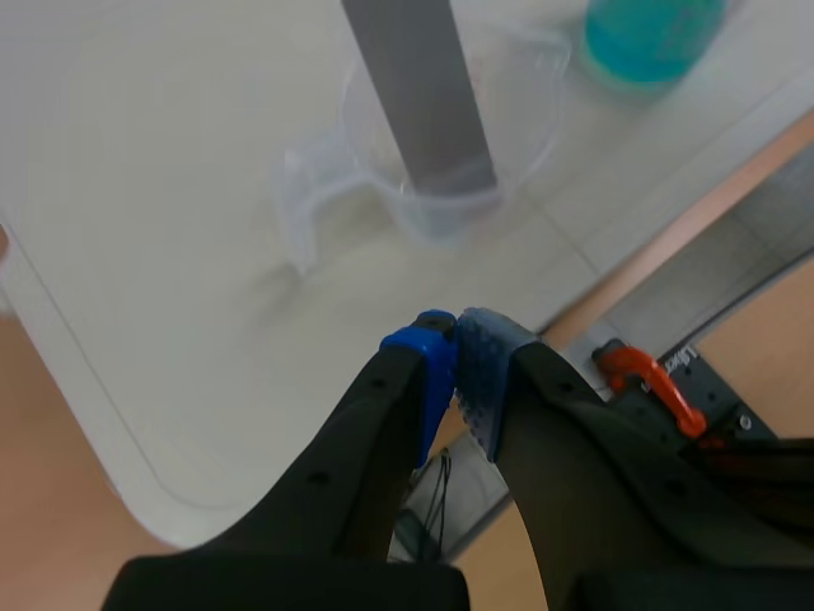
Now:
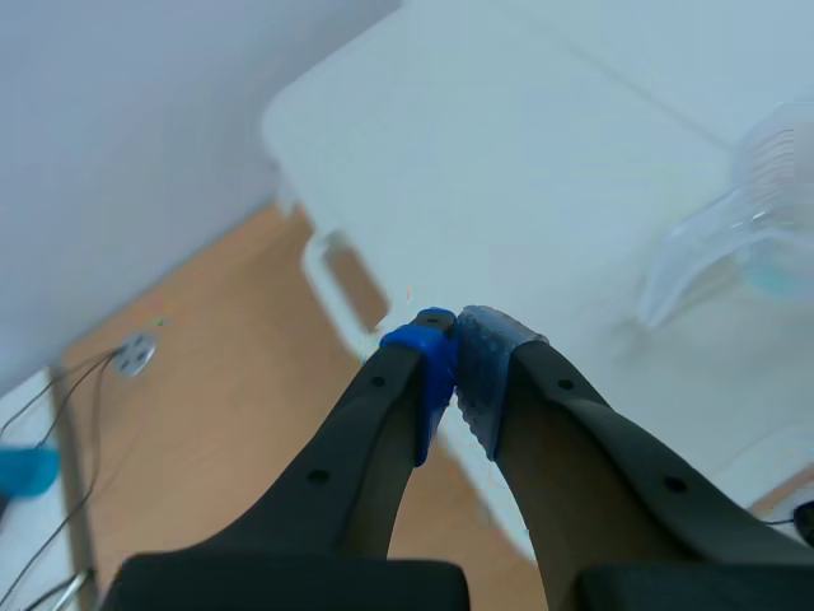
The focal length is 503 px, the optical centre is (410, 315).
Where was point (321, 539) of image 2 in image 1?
on the gripper
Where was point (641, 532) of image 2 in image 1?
on the gripper
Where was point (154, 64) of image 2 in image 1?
out of view
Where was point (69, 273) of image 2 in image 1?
out of view
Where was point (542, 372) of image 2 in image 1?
on the gripper
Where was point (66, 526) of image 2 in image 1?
out of view
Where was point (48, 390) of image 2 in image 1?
out of view
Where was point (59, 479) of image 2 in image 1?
out of view
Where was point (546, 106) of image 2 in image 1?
out of view
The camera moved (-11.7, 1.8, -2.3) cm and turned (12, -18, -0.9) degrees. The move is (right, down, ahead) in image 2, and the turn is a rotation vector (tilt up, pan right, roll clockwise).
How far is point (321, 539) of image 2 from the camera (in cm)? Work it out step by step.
Same point in image 1: it moves with the camera, so can't triangulate
Depth by eye ≈ 5.8 cm
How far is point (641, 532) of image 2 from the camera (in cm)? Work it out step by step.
Same point in image 1: it moves with the camera, so can't triangulate
Depth by eye ≈ 6.3 cm
